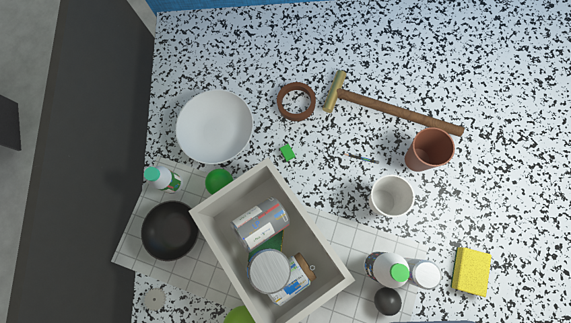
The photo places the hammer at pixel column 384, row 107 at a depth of 818 millimeters.
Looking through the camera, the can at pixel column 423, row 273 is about 617 millimeters away.
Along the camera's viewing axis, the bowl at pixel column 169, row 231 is 798 millimeters out.
